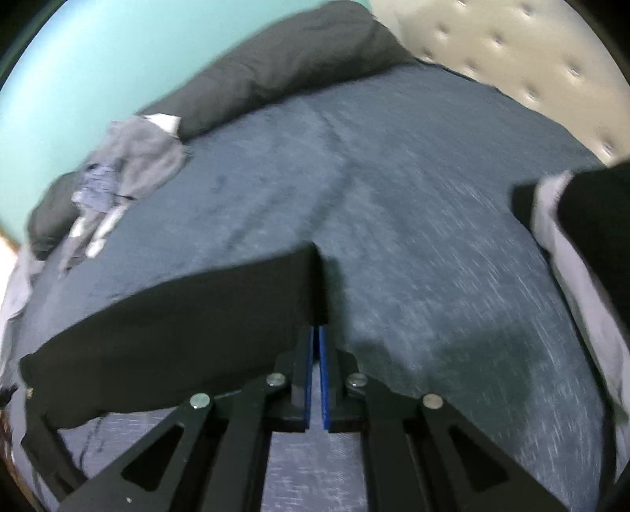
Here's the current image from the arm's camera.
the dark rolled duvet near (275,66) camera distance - 46.1 centimeters
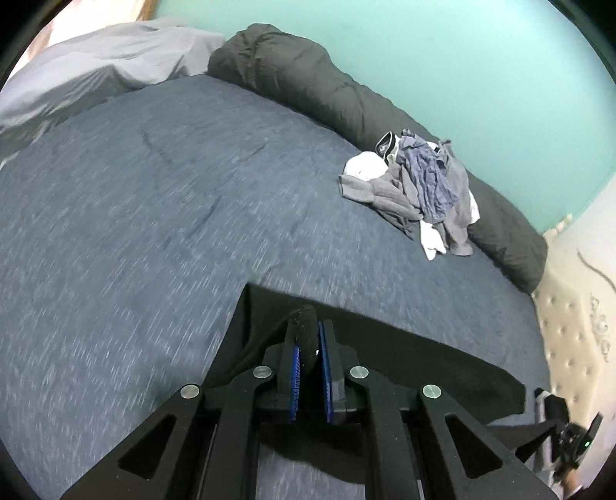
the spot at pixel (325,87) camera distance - 58.9 centimeters
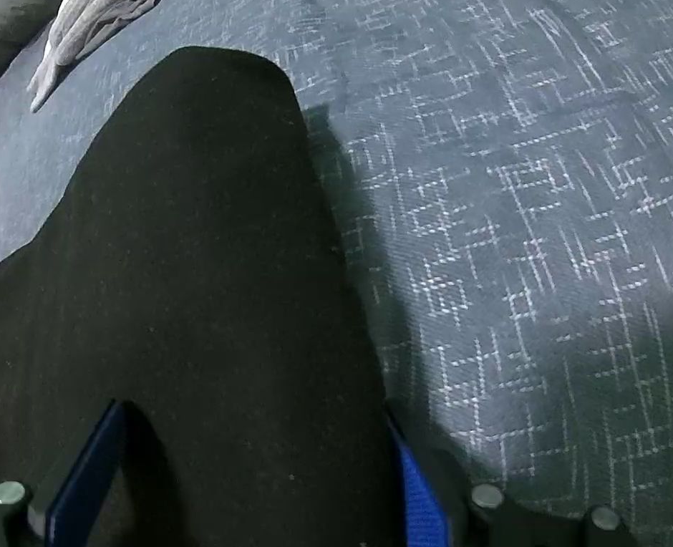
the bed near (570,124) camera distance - 13.0 centimeters
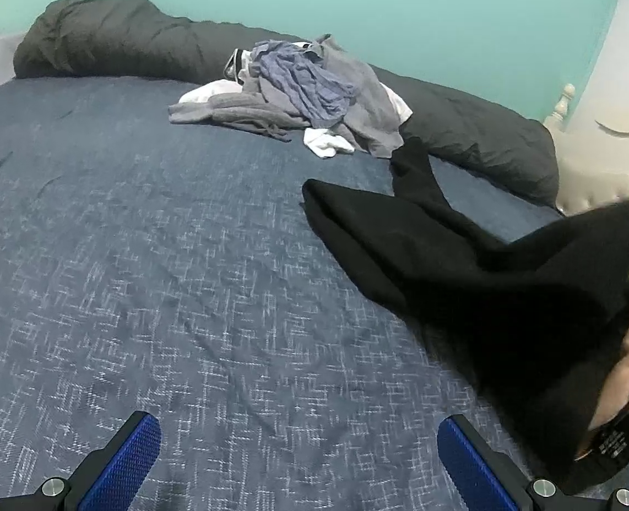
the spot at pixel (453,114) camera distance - 93.6 centimeters
